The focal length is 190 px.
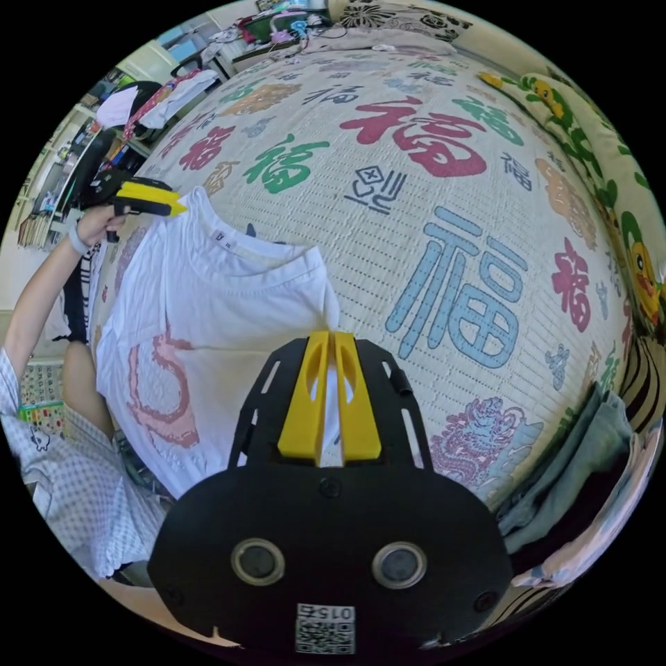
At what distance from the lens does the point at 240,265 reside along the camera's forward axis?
7.58 inches

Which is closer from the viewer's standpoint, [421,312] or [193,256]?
[421,312]

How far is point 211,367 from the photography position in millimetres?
201

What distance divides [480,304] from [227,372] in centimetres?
27.4

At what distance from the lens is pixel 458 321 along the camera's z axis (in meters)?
0.159

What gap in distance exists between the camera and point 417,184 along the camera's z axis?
0.162 m

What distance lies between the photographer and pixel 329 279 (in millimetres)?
177

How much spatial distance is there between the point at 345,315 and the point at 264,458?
139 millimetres

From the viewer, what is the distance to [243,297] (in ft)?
0.629

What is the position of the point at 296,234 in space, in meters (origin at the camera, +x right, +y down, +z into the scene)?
(-0.038, -0.105, 0.182)

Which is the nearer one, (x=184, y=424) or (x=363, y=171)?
(x=363, y=171)

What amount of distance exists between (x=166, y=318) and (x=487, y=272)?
0.400m

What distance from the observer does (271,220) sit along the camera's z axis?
186 mm

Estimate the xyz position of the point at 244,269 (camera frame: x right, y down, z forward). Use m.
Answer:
(-0.097, -0.074, 0.192)

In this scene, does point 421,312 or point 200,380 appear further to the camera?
point 200,380

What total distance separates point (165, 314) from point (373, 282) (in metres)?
0.283

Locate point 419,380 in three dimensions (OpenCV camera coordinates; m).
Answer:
(0.078, 0.039, 0.165)

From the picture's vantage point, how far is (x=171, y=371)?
0.215 m

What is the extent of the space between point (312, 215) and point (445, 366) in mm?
199

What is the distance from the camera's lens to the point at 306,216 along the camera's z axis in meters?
0.180

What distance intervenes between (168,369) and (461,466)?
392 mm
